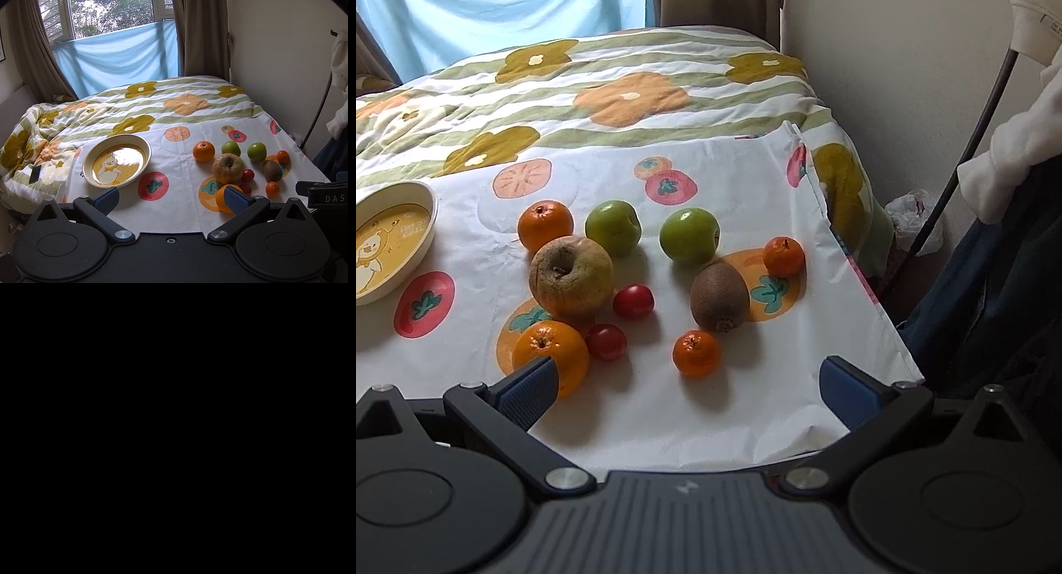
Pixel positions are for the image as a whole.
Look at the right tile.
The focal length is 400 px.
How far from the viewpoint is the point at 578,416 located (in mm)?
296

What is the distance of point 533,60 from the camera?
1.083m

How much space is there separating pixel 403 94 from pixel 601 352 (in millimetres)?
1304

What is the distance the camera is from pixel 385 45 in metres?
1.119

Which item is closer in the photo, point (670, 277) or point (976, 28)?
point (670, 277)

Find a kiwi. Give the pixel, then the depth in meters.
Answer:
(720,296), 0.328 meters

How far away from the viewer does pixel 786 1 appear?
48.79 inches

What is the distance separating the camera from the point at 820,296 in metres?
0.335

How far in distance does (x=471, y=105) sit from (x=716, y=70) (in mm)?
725

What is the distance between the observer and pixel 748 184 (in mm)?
464

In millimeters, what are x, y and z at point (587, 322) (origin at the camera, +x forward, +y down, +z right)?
(332, 31, -101)

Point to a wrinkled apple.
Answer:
(570, 276)

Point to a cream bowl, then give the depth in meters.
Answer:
[375, 248], 0.382 meters

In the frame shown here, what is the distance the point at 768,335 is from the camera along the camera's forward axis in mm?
346

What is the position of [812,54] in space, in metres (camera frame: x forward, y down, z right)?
(1.195, -0.778, 0.364)

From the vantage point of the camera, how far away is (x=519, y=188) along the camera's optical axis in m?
0.456

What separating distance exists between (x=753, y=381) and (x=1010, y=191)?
0.258 meters

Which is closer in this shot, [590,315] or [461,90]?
[590,315]

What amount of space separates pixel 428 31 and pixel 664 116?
1.292 metres

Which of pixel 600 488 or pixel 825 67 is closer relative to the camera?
pixel 600 488
